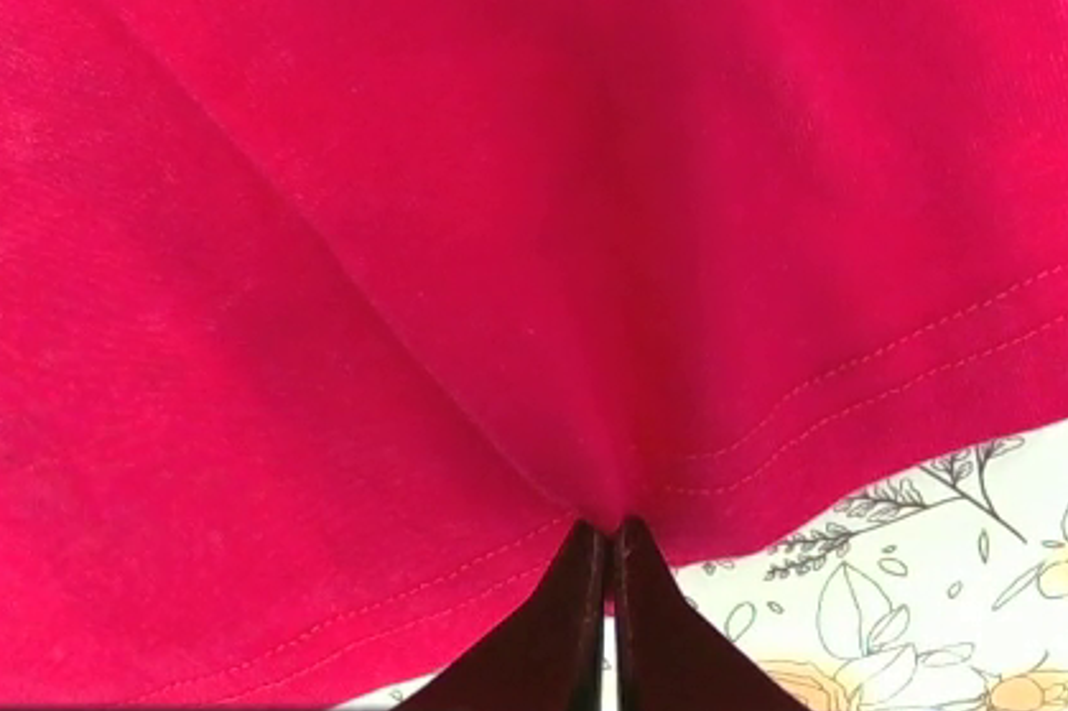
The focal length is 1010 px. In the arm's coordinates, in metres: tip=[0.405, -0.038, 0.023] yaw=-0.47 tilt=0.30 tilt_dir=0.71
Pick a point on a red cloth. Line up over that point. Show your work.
Red cloth: at (355, 174)
Going straight down, the gripper lands at: (603, 501)
Gap right in the image ≈ -0.030 m
Gap up in the image ≈ 0.053 m
Image right, in the arm's axes = (cos(yaw), sin(yaw)) = (cos(-0.47), sin(-0.47)) = (0.892, -0.453)
Image up, in the arm's axes = (-sin(yaw), cos(yaw)) = (0.453, 0.892)
Move = gap right × image right + gap up × image up = -0.030 × (0.892, -0.453) + 0.053 × (0.453, 0.892) = (-0.003, 0.061) m
Goal = tip + move = (0.405, -0.038) + (-0.003, 0.061) = (0.402, 0.023) m
Length of the move = √((-0.003)² + 0.061²) = 0.061 m
Already lined up (within 0.02 m)? 0.061 ≥ 0.02, so no
